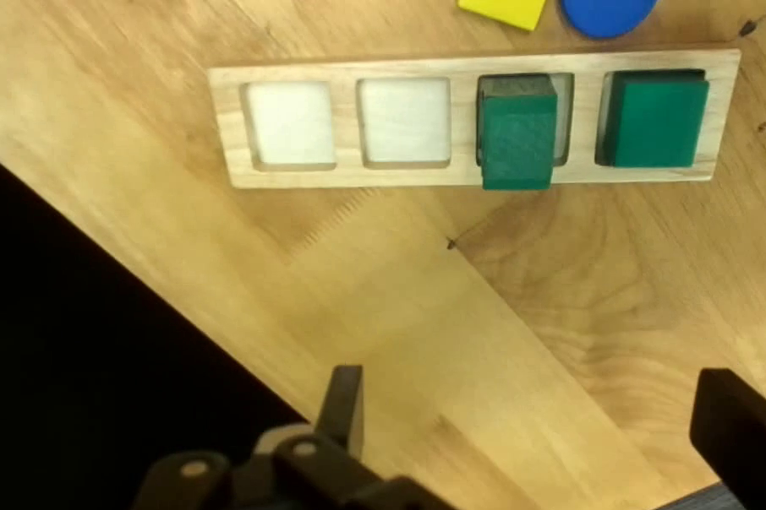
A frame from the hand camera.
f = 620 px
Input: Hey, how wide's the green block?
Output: About 28 mm.
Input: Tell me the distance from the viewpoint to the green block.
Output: About 231 mm.
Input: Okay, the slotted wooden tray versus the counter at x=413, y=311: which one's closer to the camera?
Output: The slotted wooden tray.
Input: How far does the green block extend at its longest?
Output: About 43 mm.
